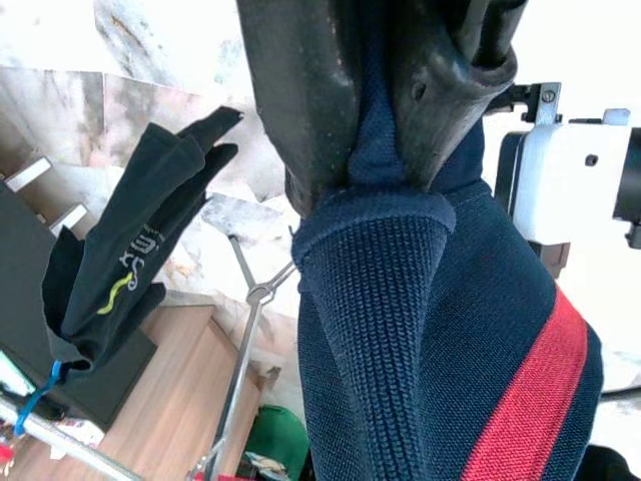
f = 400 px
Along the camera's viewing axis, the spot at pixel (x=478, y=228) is five inches out.
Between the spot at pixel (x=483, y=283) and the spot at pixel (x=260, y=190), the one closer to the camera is the spot at pixel (x=483, y=283).
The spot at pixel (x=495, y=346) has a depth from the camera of four inches.
